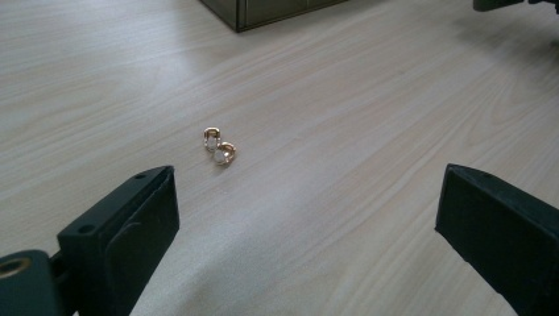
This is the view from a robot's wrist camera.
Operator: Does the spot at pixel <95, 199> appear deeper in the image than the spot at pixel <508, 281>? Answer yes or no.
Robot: Yes.
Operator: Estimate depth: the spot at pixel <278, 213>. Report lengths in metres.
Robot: 0.154 meters.
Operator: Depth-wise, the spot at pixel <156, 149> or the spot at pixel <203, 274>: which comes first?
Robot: The spot at pixel <203, 274>.
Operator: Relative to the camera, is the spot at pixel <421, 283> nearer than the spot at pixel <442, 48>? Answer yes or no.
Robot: Yes.
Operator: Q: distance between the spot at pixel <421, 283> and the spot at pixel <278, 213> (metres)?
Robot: 0.079 meters.
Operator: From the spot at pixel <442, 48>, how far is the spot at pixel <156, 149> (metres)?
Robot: 0.279 meters.
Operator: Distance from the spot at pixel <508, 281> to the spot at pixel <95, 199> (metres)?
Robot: 0.168 meters.
